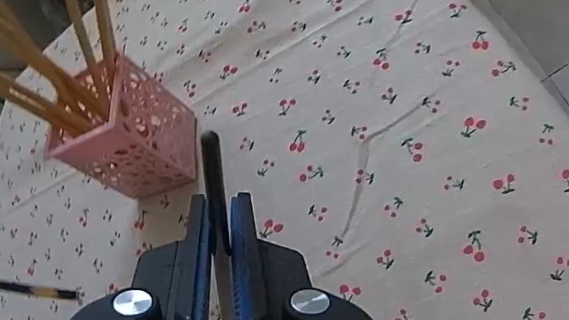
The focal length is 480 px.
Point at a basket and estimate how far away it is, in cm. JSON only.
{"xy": [141, 154], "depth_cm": 34.5}
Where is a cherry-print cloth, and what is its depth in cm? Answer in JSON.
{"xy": [393, 143], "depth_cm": 30.0}
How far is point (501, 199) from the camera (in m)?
0.238
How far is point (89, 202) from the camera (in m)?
0.438
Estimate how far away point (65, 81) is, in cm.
37.0
